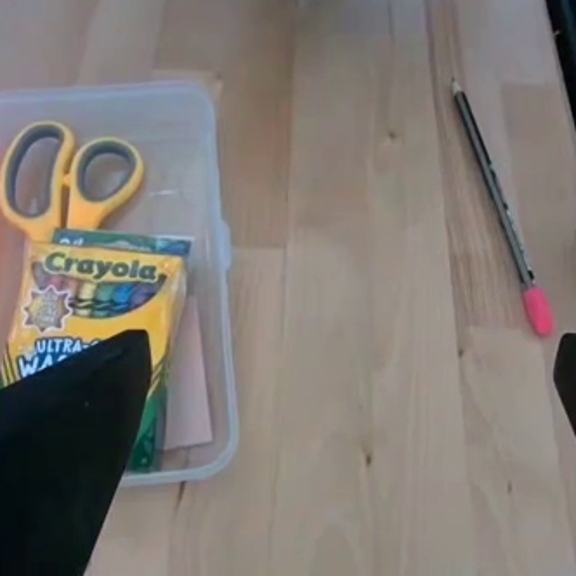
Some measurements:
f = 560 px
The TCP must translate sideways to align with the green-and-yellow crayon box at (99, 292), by 10 centimeters left.
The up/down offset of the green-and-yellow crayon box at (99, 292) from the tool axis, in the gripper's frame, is 4 centimeters down.
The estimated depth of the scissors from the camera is 31 centimeters.
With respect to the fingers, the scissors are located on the left.
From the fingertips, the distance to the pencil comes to 23 centimeters.
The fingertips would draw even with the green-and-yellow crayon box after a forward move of 14 centimeters.
